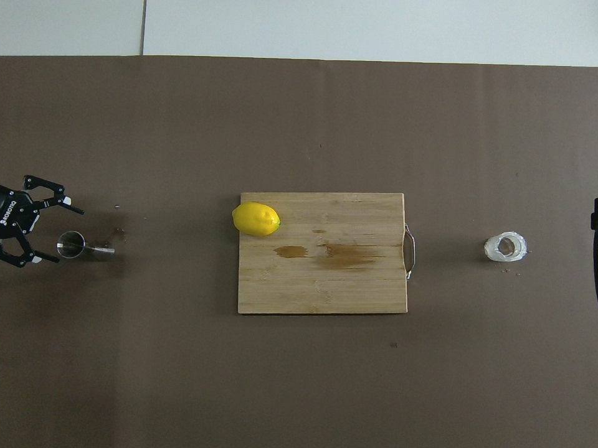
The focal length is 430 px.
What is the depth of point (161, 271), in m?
0.860
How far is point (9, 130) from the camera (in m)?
0.901
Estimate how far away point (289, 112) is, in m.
0.919
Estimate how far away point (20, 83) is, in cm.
92.4
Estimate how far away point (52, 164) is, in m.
0.891
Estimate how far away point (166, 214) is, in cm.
88.3
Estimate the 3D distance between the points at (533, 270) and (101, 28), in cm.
106.0
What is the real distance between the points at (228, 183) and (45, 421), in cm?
57.5
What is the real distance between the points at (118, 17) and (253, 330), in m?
0.744
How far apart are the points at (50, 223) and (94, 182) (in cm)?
11.9
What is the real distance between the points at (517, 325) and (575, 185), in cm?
32.0
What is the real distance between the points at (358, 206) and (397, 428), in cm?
43.9
